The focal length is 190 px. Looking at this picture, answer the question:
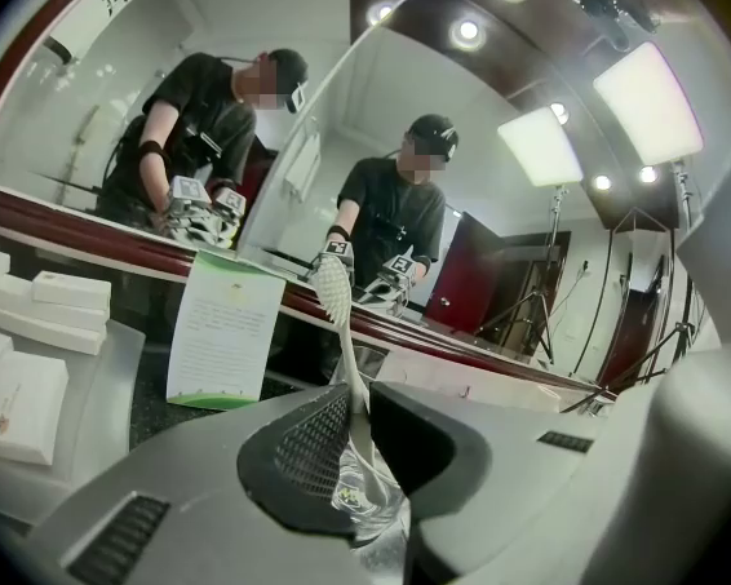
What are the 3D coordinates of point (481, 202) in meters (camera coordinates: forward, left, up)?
(1.762, -1.214, 0.935)

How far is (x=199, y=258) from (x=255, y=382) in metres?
0.134

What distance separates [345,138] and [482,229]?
1586 mm

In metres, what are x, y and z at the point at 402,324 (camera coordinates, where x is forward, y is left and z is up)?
(0.275, -0.053, -0.046)

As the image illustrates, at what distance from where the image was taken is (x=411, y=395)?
90mm

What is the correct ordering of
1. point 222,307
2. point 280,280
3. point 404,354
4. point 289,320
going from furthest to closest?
point 404,354 > point 289,320 > point 280,280 > point 222,307

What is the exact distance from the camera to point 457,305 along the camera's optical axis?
181.1cm

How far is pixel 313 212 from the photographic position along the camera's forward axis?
1.530m

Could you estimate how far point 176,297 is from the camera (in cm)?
16.7

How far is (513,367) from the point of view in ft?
1.124

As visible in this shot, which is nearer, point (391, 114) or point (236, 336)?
point (236, 336)

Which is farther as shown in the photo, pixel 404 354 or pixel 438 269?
pixel 438 269

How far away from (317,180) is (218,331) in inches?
66.20

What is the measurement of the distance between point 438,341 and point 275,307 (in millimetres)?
238

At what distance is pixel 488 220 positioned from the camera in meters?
1.890

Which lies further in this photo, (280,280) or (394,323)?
(394,323)

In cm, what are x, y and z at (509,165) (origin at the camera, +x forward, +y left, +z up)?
(119.8, -117.0, 100.6)

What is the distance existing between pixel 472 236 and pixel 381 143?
124.3 centimetres

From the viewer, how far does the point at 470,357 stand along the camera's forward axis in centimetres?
30.6

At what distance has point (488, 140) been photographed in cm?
106.9

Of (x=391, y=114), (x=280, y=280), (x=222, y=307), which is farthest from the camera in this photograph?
(x=391, y=114)

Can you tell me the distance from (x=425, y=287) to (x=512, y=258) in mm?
1058

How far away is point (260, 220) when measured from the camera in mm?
910
